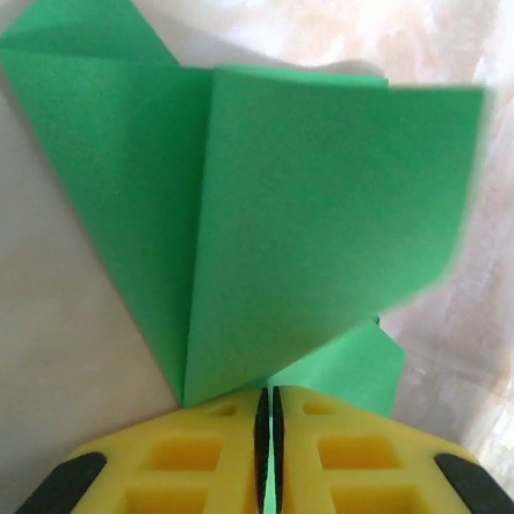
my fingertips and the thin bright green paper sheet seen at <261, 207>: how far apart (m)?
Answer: 0.046 m
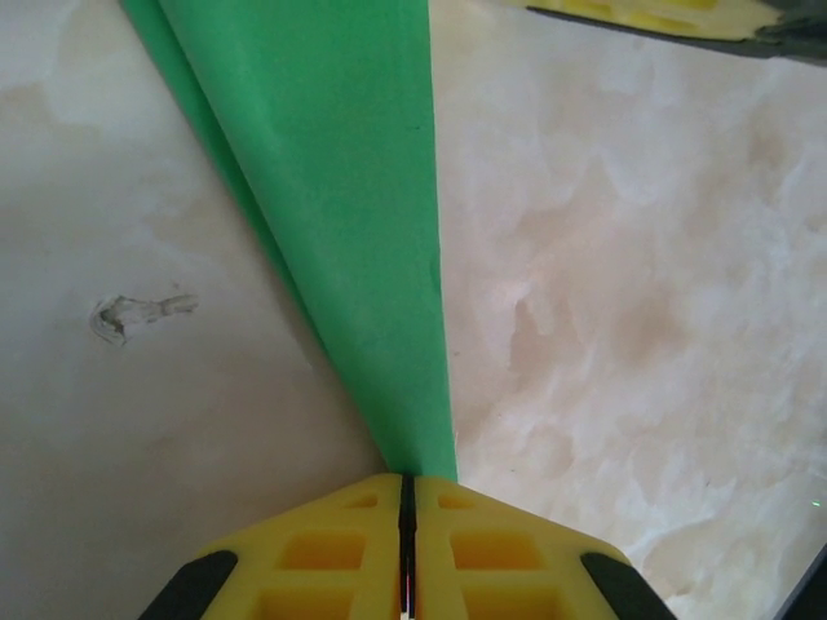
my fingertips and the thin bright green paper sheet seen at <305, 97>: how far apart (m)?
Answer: 0.071 m
